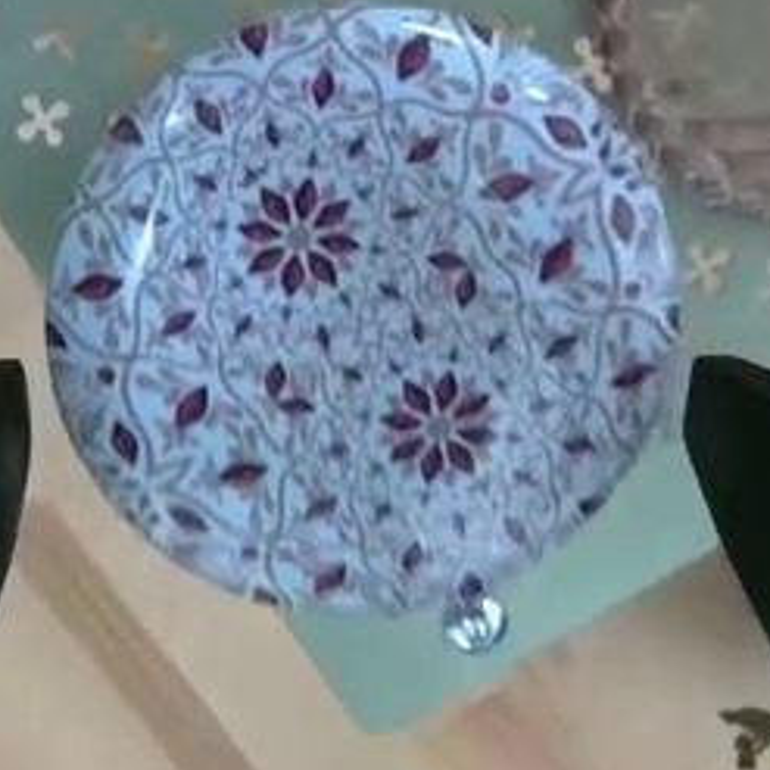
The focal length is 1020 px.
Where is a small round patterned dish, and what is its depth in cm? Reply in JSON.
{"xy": [366, 291], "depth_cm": 9.4}
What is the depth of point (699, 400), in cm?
10.7
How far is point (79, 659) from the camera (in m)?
0.293
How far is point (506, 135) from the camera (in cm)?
9.1
